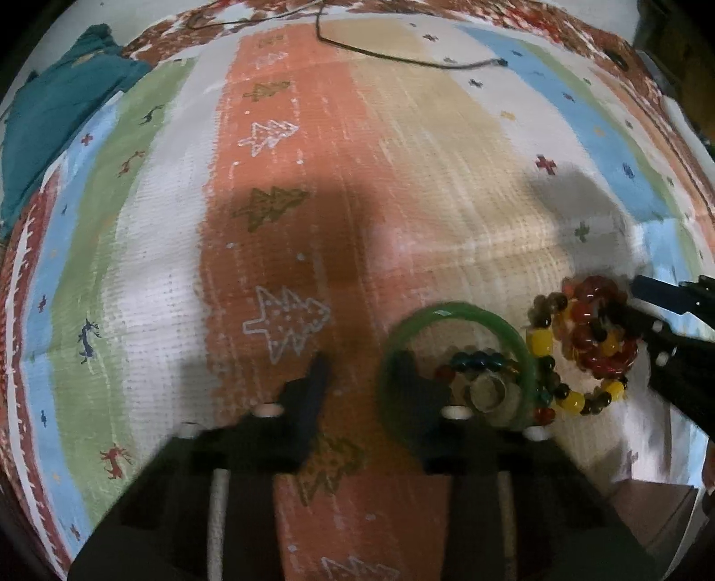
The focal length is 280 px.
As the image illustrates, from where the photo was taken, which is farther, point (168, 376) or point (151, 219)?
point (151, 219)

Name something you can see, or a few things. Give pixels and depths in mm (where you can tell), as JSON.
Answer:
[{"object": "black cable", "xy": [399, 59]}, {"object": "silver ring", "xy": [489, 391]}, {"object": "red bead bracelet", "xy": [597, 331]}, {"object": "yellow-and-dark bead bracelet", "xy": [543, 342]}, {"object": "cloth", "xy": [157, 268], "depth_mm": 126}, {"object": "green bangle", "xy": [456, 313]}]

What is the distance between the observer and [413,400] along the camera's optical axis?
0.270 feet

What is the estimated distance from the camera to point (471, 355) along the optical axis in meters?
0.120

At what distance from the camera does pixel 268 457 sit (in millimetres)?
57

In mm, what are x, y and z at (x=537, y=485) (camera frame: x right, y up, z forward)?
(42, -45, 44)

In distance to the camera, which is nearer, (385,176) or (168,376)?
(168,376)

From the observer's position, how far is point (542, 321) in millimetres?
124

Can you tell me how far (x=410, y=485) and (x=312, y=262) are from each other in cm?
11.4

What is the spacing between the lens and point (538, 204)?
143 mm

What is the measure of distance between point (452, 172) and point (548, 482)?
16.2cm

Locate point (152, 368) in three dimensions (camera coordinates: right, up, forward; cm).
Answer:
(-11.1, -3.9, 11.1)

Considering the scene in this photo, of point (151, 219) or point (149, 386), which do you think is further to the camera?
point (151, 219)

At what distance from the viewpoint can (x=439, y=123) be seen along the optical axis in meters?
0.165

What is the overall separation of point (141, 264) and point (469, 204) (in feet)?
0.651

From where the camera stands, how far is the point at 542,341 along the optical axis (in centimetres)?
12.0

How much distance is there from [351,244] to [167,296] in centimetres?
10.4

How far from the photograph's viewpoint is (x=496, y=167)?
15.2 cm
